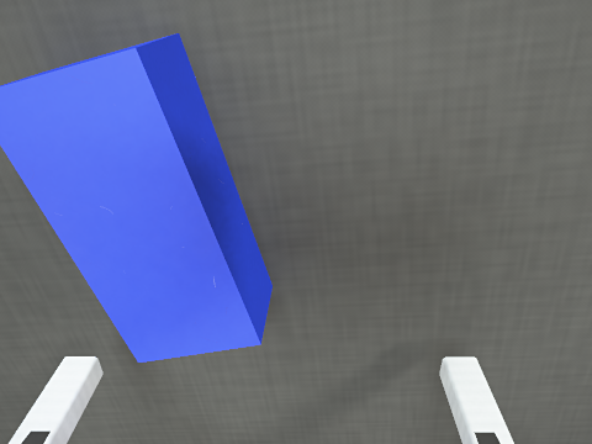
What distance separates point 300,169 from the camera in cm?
10.0

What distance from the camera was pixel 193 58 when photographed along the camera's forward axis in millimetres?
89

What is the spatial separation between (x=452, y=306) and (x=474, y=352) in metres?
0.02

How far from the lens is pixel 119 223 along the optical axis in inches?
3.34

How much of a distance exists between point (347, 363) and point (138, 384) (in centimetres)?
7.0

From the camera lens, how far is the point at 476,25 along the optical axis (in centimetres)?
8.1

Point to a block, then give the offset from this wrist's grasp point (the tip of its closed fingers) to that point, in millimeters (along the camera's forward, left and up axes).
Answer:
(139, 196), offset (-29, 23, 42)

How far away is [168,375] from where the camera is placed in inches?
5.49

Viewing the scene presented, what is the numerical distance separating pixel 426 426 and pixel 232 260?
99 mm

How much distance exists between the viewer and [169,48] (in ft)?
0.27

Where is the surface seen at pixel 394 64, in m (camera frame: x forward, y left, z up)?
(0.086, -0.020, 0.032)

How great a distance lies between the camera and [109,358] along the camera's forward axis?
5.41 inches

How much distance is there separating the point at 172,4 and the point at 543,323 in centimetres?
12.3

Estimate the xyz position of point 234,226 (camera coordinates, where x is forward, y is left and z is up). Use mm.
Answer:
(97, 14, -1)

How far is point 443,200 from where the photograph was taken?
3.96 inches
